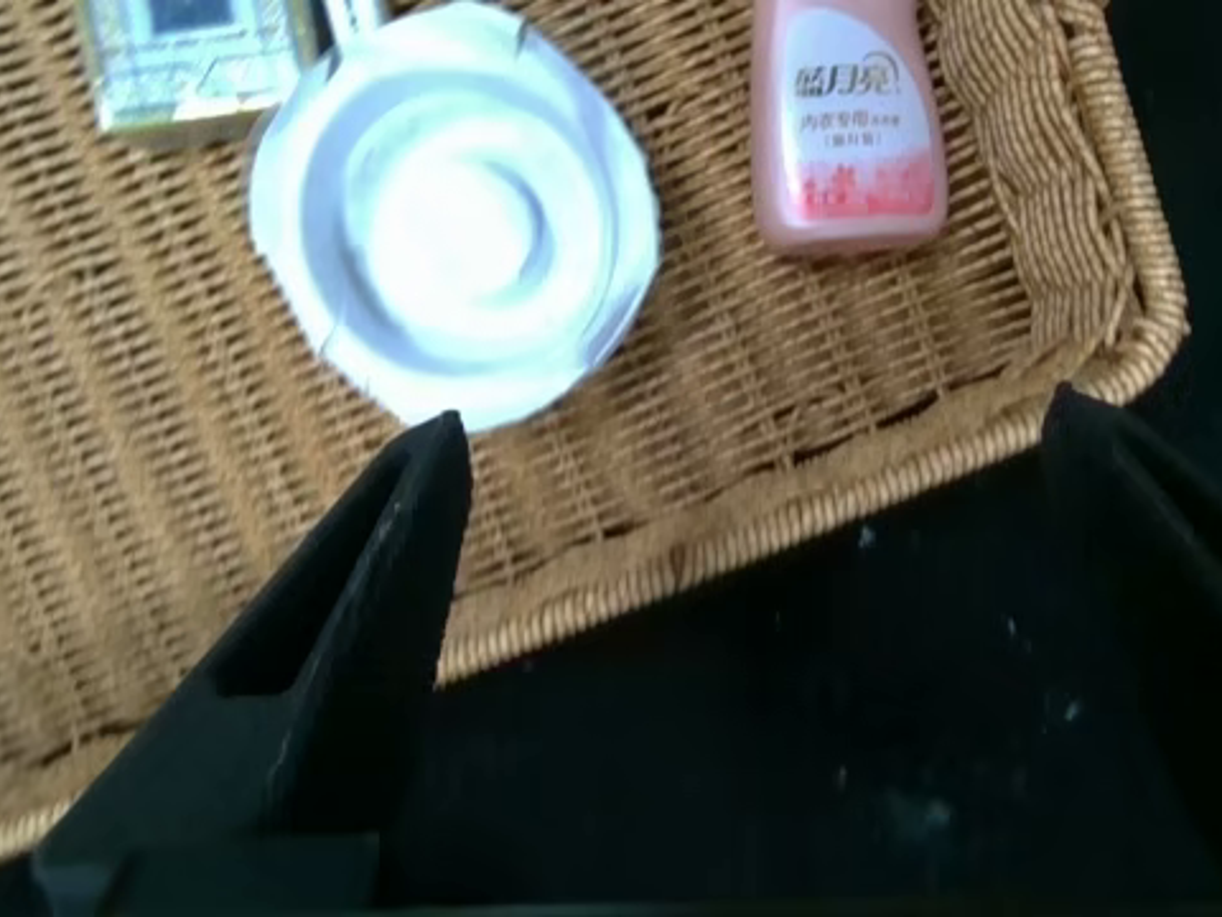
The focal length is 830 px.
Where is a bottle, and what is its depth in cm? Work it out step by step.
Position in the image: (849, 174)
Endpoints: (752, 127), (938, 127)
Size in pixels = 938 - 752 = 186 px
Physical size ≈ 5.1 cm
Distance from the camera = focal length × physical size / size in pixels = 830 × 5.1 / 186 = 22.8 cm
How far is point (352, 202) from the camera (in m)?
0.214
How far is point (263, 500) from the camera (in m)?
0.254
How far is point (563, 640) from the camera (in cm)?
26.6
